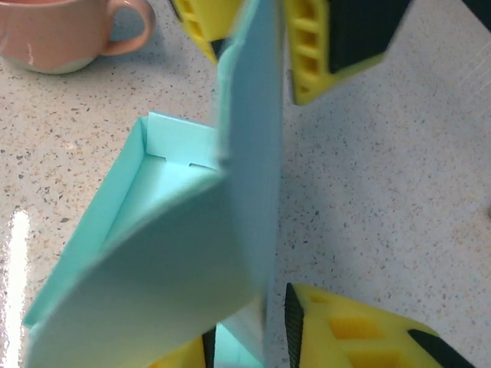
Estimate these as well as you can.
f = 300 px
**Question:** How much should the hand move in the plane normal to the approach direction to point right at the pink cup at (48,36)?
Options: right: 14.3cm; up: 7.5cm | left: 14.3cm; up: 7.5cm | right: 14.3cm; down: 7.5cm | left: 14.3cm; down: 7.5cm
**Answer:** left: 14.3cm; up: 7.5cm

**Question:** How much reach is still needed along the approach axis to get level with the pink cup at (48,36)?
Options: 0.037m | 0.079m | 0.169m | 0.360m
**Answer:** 0.169m

